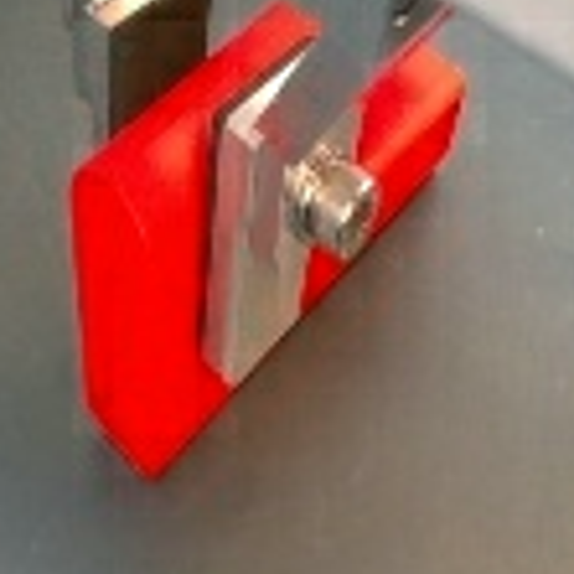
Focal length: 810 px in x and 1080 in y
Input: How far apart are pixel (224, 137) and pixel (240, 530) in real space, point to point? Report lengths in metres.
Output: ~0.06 m
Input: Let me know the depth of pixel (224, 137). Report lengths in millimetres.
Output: ~123 mm
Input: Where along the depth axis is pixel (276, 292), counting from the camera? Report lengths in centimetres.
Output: ~14 cm
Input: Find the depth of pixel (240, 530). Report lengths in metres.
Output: ~0.15 m
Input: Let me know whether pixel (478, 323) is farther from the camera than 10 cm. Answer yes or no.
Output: yes
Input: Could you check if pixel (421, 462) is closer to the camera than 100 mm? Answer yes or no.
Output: no
